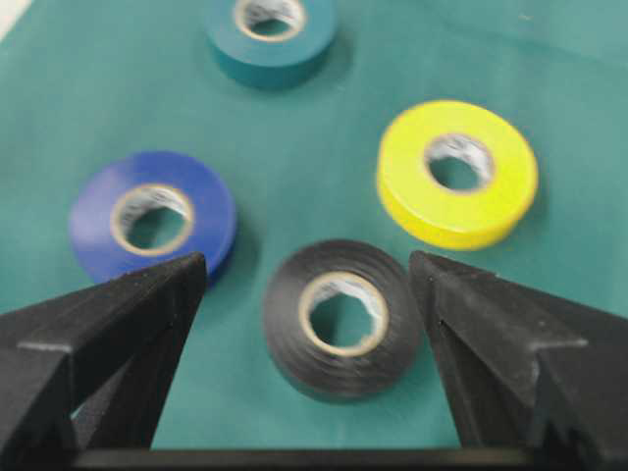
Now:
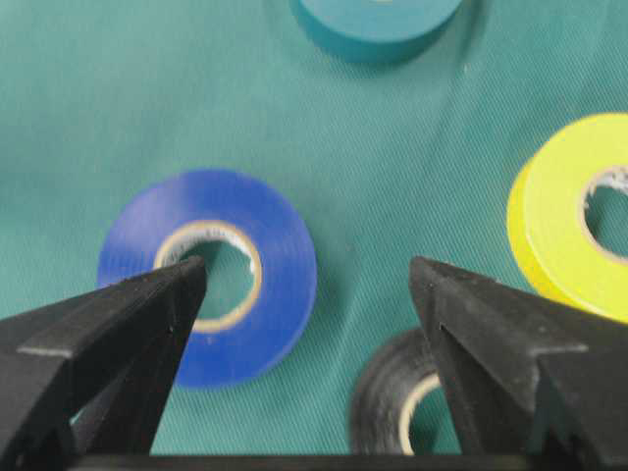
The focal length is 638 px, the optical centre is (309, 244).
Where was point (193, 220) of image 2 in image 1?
[141, 184]
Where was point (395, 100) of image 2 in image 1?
[292, 110]
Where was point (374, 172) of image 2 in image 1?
[279, 157]
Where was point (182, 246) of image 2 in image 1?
[134, 209]
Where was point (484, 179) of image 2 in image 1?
[360, 157]
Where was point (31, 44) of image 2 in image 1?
[26, 90]
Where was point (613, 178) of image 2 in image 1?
[450, 144]
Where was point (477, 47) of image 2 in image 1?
[349, 74]
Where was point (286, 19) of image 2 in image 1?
[211, 64]
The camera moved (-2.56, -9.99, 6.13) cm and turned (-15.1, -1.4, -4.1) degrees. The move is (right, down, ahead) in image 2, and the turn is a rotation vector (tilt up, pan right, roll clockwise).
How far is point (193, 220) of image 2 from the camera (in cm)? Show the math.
In image 1: (141, 184)
Lens distortion: small
Corrected for the turn = (141, 184) rotated by (15.1, 1.4, 4.1) degrees = (159, -6)
Shift in y = -6 − 220 = -226 px
Pixels from centre = -6 − 244 = -250 px
Depth = (focal length × move down − pixels from centre × move ahead) / shift = (638 × (-9.99) − (-250) × 6.13) / (-226) = (-6373.62 − (-1532.5)) / (-226) = -4841.12 / (-226) = 21.4 cm
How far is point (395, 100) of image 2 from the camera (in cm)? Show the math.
In image 1: (292, 110)
Lens distortion: small
Corrected for the turn = (292, 110) rotated by (15.1, 1.4, 4.1) degrees = (324, -81)
Shift in y = -81 − 100 = -181 px
Pixels from centre = -81 − 244 = -325 px
Depth = (focal length × move down − pixels from centre × move ahead) / shift = (638 × (-9.99) − (-325) × 6.13) / (-181) = (-6373.62 − (-1992.25)) / (-181) = -4381.37 / (-181) = 24.2 cm
